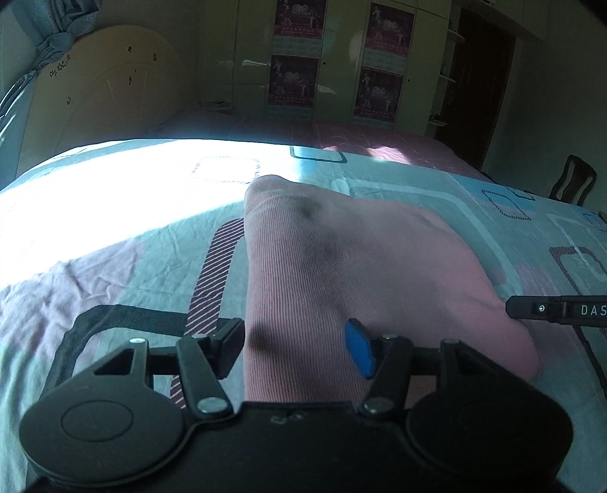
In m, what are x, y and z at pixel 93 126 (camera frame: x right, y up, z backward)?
(-0.816, 0.528, -0.824)

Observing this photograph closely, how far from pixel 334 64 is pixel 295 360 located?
8.167 feet

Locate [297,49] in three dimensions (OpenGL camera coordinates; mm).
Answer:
(5, 1724, -1876)

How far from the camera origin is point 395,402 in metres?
0.06

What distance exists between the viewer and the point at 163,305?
21.0 centimetres

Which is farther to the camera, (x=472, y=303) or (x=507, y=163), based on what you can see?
(x=507, y=163)

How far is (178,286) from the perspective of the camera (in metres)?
0.23

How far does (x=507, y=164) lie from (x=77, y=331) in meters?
3.85

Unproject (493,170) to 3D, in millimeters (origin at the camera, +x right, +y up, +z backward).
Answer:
(2539, 1131, -2897)

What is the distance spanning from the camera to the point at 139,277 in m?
0.23

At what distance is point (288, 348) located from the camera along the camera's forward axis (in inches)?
5.78

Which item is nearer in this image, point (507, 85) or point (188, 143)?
point (188, 143)

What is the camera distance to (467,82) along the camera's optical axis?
2285 mm

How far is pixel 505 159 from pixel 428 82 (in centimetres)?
155.5

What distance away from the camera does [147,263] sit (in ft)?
0.81

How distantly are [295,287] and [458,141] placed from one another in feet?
11.51

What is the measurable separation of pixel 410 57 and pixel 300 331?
2659 mm

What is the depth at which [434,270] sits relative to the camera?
0.23m

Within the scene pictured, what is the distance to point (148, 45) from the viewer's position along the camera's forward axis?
1.02 metres

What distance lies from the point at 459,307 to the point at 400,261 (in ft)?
0.21

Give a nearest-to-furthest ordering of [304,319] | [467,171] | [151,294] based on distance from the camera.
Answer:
[304,319]
[151,294]
[467,171]

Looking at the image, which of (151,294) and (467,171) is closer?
(151,294)

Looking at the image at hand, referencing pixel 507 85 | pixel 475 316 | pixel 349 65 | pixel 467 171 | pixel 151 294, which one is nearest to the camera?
pixel 475 316
